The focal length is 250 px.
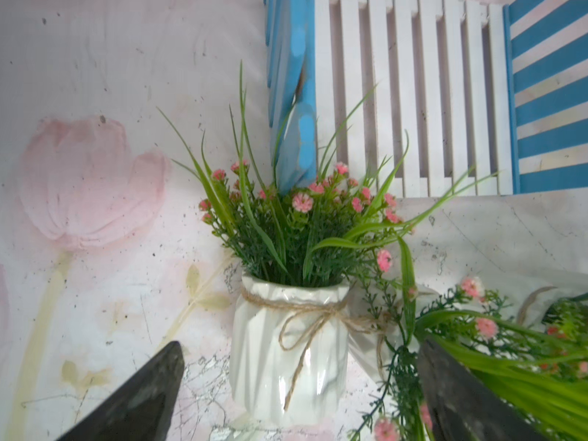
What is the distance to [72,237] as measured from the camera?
0.209 metres

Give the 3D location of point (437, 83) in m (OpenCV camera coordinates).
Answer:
(0.153, -0.136, 0.256)

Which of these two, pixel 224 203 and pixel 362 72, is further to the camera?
pixel 362 72

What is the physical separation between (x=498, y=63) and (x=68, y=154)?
0.445 meters

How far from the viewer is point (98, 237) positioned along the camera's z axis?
0.698 ft

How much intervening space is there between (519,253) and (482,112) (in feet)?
0.557

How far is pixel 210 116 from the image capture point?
23.1 centimetres

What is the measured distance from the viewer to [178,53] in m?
0.227

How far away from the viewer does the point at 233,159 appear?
0.770ft

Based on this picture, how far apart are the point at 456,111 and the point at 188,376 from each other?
36.4cm

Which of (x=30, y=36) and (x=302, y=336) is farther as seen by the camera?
(x=30, y=36)

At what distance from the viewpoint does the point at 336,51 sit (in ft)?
0.778

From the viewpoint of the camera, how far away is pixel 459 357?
13.1 centimetres

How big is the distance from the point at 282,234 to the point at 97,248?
166mm

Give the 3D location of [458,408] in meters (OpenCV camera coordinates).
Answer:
(0.049, 0.052, 0.073)

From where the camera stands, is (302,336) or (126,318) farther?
(126,318)

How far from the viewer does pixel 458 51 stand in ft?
0.859
